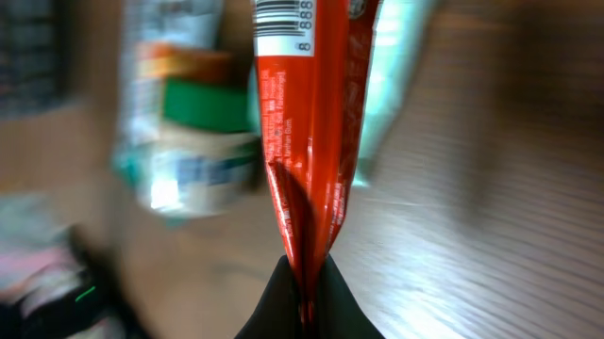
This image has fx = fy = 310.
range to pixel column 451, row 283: 14.9 centimetres.
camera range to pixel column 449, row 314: 15.1 centimetres.
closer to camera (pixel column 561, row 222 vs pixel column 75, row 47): Pixel column 561, row 222.
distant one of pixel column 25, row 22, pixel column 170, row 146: Pixel column 25, row 22.
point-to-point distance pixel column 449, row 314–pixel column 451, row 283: 1.7 centimetres.
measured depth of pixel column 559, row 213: 12.0 centimetres.
